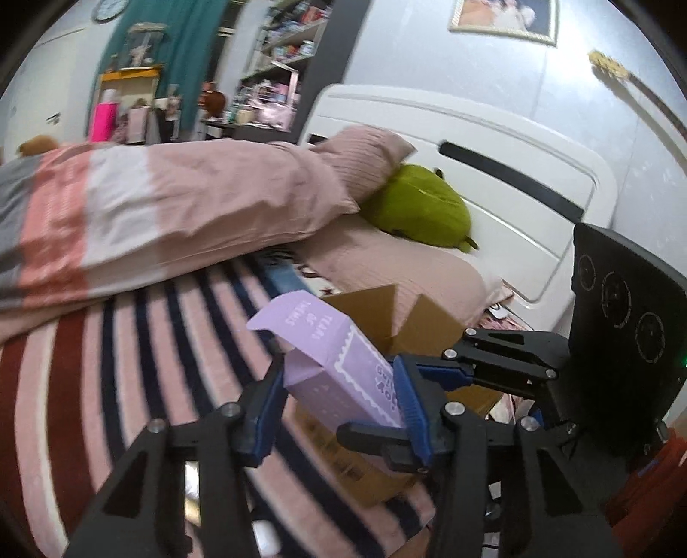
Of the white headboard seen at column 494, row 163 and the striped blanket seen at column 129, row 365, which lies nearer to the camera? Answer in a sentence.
Of the white headboard seen at column 494, row 163 and the striped blanket seen at column 129, row 365, the one in front from the camera's view is the striped blanket.
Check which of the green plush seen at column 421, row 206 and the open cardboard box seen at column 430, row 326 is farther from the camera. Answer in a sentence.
Of the green plush seen at column 421, row 206 and the open cardboard box seen at column 430, row 326, the more remote from the camera is the green plush.
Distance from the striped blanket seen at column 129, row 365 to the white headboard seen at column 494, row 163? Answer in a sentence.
Between the white headboard seen at column 494, row 163 and the striped blanket seen at column 129, row 365, the distance is 99cm.
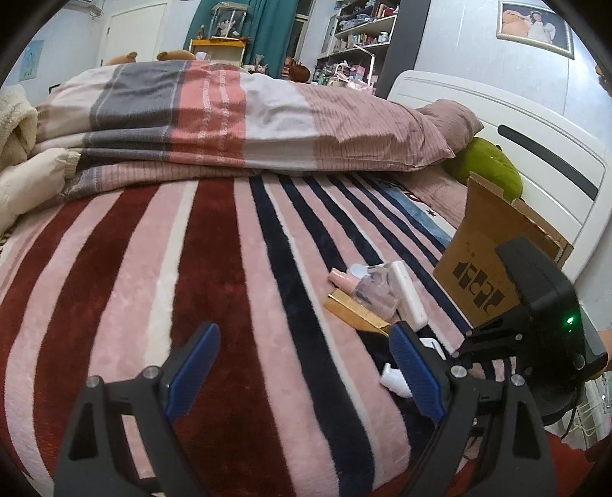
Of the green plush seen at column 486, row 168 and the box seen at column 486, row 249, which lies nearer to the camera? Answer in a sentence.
Of the green plush seen at column 486, row 168 and the box seen at column 486, row 249, the one in front from the camera's view is the box.
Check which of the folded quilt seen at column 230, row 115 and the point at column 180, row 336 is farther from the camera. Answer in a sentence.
Of the folded quilt seen at column 230, row 115 and the point at column 180, row 336, the more remote from the camera is the folded quilt seen at column 230, row 115.
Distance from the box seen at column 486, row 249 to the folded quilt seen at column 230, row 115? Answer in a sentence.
Between the folded quilt seen at column 230, row 115 and the box seen at column 486, row 249, the distance is 52cm.
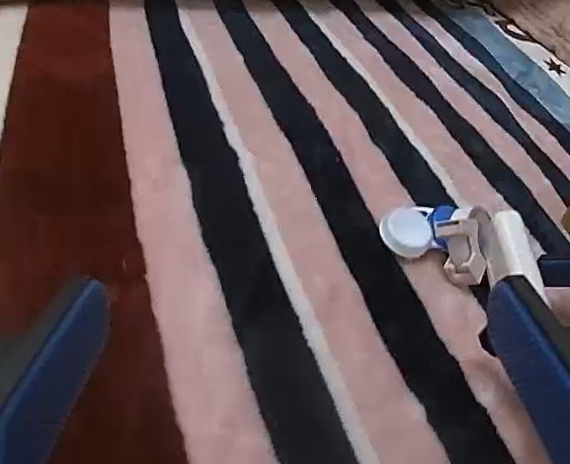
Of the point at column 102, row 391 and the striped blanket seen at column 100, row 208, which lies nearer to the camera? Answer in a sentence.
Of the point at column 102, row 391 and the striped blanket seen at column 100, row 208, the one in front from the camera's view is the point at column 102, row 391.
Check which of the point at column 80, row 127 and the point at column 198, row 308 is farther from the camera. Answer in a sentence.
Of the point at column 80, row 127 and the point at column 198, row 308, the more remote from the camera is the point at column 80, row 127.
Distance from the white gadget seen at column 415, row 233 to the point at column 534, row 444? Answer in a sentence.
Between the point at column 534, row 444 and the white gadget seen at column 415, row 233, the distance is 13cm.
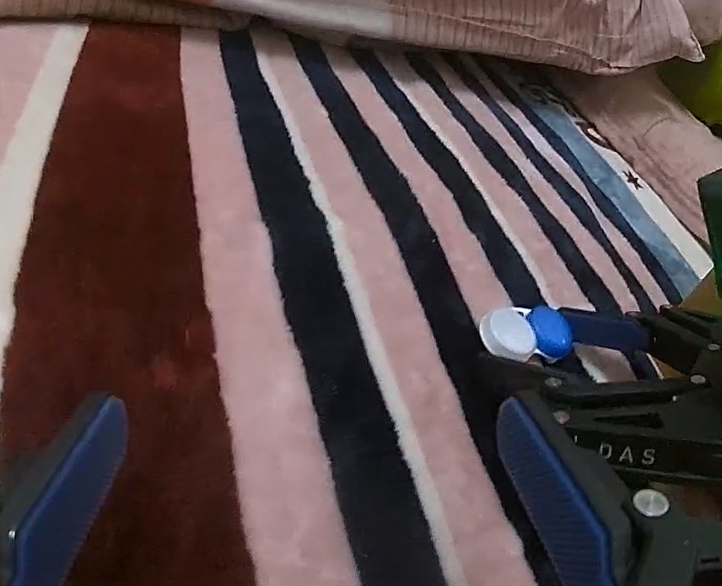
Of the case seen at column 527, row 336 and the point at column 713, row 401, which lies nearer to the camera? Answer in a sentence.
Of the case seen at column 527, row 336 and the point at column 713, row 401, the one in front from the camera's view is the point at column 713, row 401.
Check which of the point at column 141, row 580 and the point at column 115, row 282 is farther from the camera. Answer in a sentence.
Of the point at column 141, row 580 and the point at column 115, row 282, the more remote from the camera is the point at column 115, row 282.
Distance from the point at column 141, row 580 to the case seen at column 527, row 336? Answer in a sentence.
Between the case seen at column 527, row 336 and the point at column 141, row 580, the distance is 20cm.
